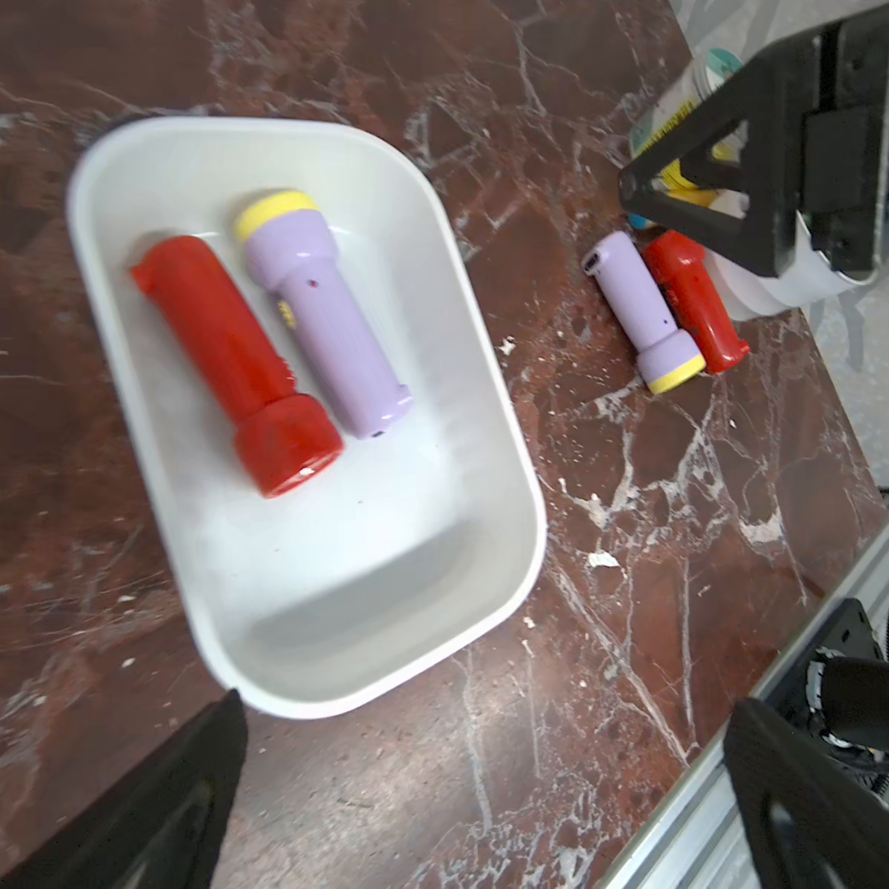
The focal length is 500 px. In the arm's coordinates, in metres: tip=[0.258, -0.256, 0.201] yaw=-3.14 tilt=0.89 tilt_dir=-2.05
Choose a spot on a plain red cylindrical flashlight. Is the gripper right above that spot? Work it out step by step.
Plain red cylindrical flashlight: at (287, 436)
Spot straight below the gripper: (304, 649)
Error right in the picture ≈ -0.023 m
Error up in the picture ≈ 0.089 m
Picture right, in the arm's axes = (cos(yaw), sin(yaw)) = (cos(-3.14), sin(-3.14)) = (-1.000, -0.002)
Picture up, in the arm's axes = (-sin(yaw), cos(yaw)) = (0.002, -1.000)
Move = error right · picture right + error up · picture up = -0.023 · (-1.000, -0.002) + 0.089 · (0.002, -1.000) = (0.023, -0.089) m
Target = tip + move = (0.258, -0.256) + (0.023, -0.089) = (0.281, -0.345) m
Distance to move = √(0.023² + (-0.089)²) = 0.092 m
Lined up (within 0.02 m)? 0.092 ≥ 0.02, so no
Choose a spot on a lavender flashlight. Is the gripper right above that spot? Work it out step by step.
Lavender flashlight: at (281, 230)
Spot straight below the gripper: (304, 649)
Error right in the picture ≈ -0.037 m
Error up in the picture ≈ 0.186 m
Picture right, in the arm's axes = (cos(yaw), sin(yaw)) = (cos(-3.14), sin(-3.14)) = (-1.000, -0.002)
Picture up, in the arm's axes = (-sin(yaw), cos(yaw)) = (0.002, -1.000)
Move = error right · picture right + error up · picture up = -0.037 · (-1.000, -0.002) + 0.186 · (0.002, -1.000) = (0.037, -0.186) m
Target = tip + move = (0.258, -0.256) + (0.037, -0.186) = (0.295, -0.442) m
Distance to move = √(0.037² + (-0.186)²) = 0.190 m
Lined up (within 0.02 m)? 0.190 ≥ 0.02, so no
